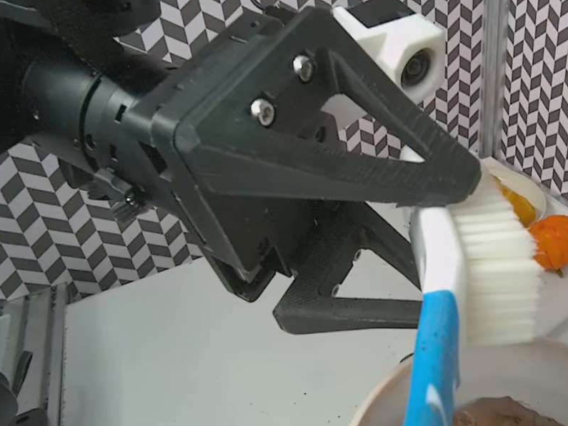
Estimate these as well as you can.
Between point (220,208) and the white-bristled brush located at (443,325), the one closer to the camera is the white-bristled brush located at (443,325).
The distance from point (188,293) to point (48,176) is 213 millimeters.
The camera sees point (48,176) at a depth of 656 millimeters.
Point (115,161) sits 194 millimeters from the camera.
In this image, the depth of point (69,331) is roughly 643 millimeters.
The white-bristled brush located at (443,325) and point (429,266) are 24 millimeters apart.
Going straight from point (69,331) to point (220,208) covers 544 millimeters.
